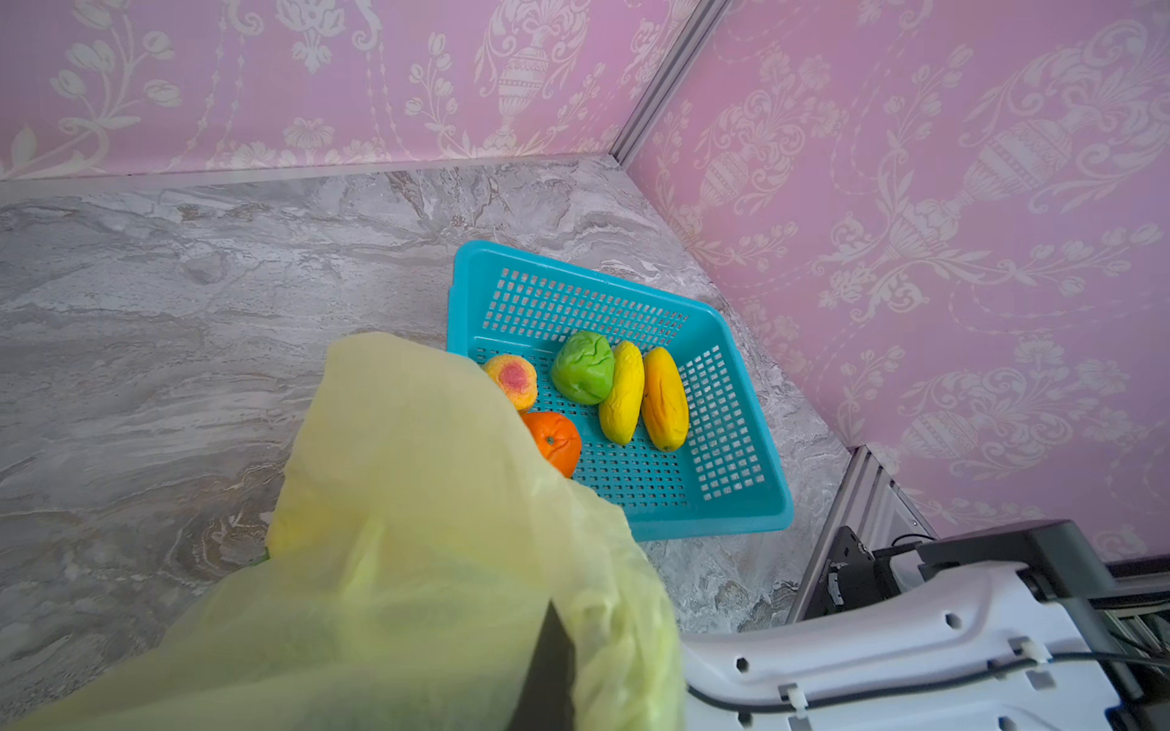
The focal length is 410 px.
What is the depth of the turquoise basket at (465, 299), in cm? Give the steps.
True size ≈ 38.4 cm
Edge pixels: (496, 243), (780, 530)
Size in pixels = sqrt((780 - 496)^2 + (530 - 243)^2) = 404 px
Depth = focal length * true size / size in pixels = 410 * 38.4 / 404 = 39.0 cm
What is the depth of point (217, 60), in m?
0.362
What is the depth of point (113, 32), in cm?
31.2
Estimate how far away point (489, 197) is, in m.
0.598
